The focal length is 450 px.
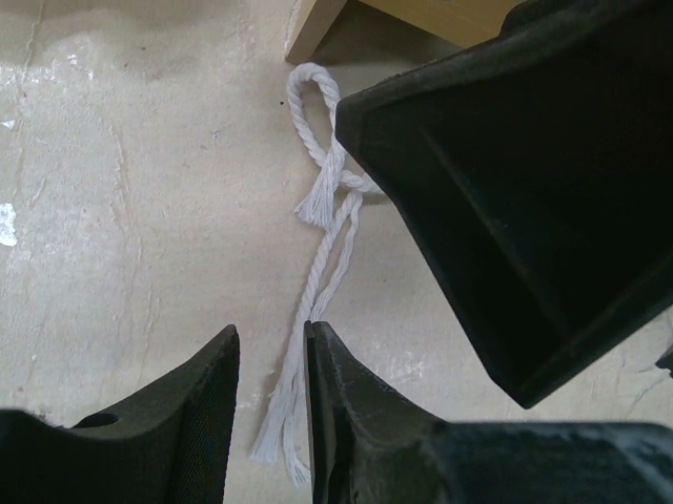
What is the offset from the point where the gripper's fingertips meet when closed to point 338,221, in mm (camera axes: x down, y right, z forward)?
(-40, 20, 72)

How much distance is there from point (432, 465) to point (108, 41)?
0.697 ft

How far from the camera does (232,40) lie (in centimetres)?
20.1

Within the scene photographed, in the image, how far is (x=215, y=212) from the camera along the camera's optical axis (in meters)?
0.201

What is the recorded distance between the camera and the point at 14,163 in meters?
0.176

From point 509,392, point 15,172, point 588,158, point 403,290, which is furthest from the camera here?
point 403,290

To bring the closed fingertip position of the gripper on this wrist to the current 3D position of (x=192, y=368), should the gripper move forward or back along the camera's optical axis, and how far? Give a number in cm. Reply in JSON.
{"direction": "back", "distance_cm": 4.7}

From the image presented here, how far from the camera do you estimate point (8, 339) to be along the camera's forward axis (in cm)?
17.7

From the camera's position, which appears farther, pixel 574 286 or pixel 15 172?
pixel 15 172

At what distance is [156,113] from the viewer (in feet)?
0.629

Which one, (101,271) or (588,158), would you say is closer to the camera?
(588,158)

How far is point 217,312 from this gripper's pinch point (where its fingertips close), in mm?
67

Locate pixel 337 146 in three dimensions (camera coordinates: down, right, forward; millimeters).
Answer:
(-50, 0, 216)

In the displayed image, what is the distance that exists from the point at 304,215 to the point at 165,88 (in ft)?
0.274

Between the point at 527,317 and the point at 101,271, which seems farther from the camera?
the point at 101,271

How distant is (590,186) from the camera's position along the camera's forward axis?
67 mm

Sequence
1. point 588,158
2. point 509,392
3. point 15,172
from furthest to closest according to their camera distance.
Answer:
1. point 15,172
2. point 509,392
3. point 588,158

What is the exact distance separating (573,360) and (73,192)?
0.622 ft

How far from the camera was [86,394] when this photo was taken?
187 mm

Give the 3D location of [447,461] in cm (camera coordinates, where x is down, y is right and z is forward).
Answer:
(1.5, 0.8, 3.2)

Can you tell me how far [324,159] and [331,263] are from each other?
0.050 meters

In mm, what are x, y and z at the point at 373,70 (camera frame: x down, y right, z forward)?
(-88, 18, 221)

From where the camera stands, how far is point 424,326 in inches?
9.25

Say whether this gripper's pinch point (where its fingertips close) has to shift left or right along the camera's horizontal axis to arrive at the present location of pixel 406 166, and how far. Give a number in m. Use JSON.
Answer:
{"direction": "right", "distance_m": 0.034}

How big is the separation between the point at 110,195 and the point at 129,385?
84mm

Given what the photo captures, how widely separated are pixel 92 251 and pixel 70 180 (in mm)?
31

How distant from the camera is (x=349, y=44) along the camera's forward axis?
0.712 ft
